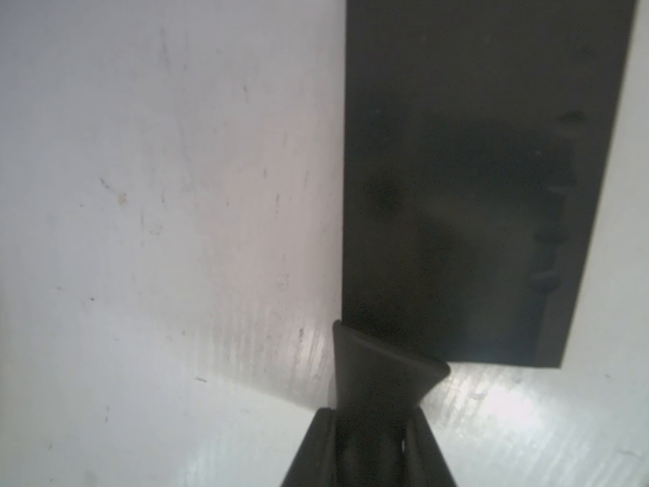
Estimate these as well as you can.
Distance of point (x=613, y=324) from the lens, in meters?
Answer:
0.072 meters
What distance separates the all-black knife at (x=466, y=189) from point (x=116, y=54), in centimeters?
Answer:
10.6 centimeters
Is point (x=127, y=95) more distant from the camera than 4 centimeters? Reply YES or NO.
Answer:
YES
